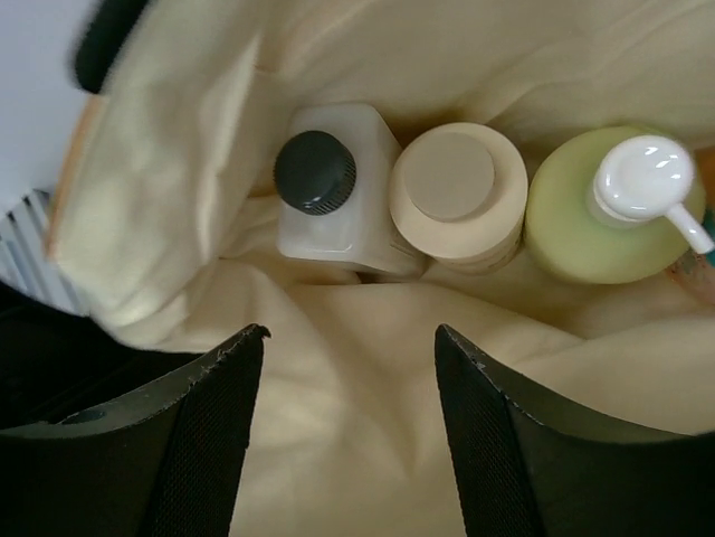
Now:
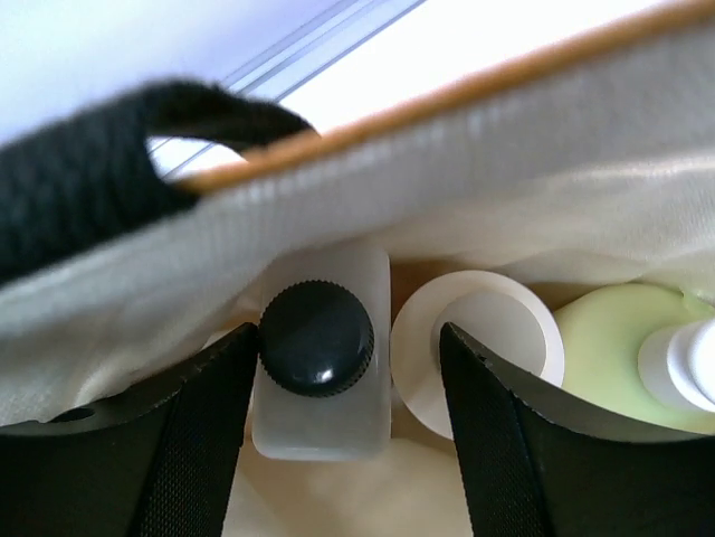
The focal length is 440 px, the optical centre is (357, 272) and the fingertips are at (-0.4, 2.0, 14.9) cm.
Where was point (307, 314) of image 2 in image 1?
[307, 157]
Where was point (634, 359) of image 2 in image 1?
[582, 190]
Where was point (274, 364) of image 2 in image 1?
[284, 189]
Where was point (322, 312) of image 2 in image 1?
[317, 155]
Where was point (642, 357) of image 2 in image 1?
[588, 187]
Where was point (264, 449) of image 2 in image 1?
[285, 251]
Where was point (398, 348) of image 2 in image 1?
[392, 186]
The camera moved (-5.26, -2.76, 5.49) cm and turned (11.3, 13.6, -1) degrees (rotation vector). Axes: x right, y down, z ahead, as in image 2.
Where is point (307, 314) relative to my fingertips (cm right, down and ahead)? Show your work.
In image 1: (307, 157)
Lens distortion: small
Without the rotation = (307, 157) rotated by (-11.3, -13.6, 1) degrees = (201, 241)
Disparity in x = 201 - 307 = -106 px
Pixels from centre = 201 - 357 = -156 px
Depth = (focal length × move right - pixels from centre × move ahead) / disparity = (440 × (-5.26) - (-156) × 5.49) / (-106) = (-2314.4 - (-856.44)) / (-106) = -1457.96 / (-106) = 13.8 cm
Right of the camera = (x - centre x) × depth / focal length = (307 - 357) × 13.8 / 440 = -1.6 cm
Down from the camera = (y - centre y) × depth / focal length = (314 - 272) × 13.8 / 440 = 1.3 cm
From the fingertips = (right, down, depth) - fingertips = (-1.6, 1.3, 13.8) - (-0.4, 2.0, 14.9) = (-1.2, -0.7, -1.1) cm
Is that point where the fingertips would close? maybe
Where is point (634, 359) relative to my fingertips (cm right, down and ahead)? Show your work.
In image 1: (582, 190)
Lens distortion: small
Without the rotation = (582, 190) rotated by (-11.3, -13.6, 1) degrees = (460, 284)
Disparity in x = 460 - 634 = -174 px
Pixels from centre = 460 - 357 = 103 px
Depth = (focal length × move right - pixels from centre × move ahead) / disparity = (440 × (-5.26) - 103 × 5.49) / (-174) = (-2314.4 - 565.47) / (-174) = -2879.87 / (-174) = 16.6 cm
Right of the camera ≈ 10.6 cm
Down from the camera ≈ 3.3 cm
From the fingertips = (right, down, depth) - fingertips = (10.6, 3.3, 16.6) - (-0.4, 2.0, 14.9) = (11.0, 1.3, 1.7) cm
Is that point where the fingertips would close? no
